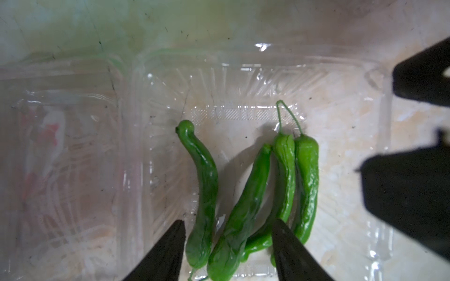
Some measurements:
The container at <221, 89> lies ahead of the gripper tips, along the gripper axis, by 7.0 cm.
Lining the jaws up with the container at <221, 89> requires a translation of 0.4 cm to the left and 6.4 cm up.
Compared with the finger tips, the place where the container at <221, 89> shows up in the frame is higher.
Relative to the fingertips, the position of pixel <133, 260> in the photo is lower.
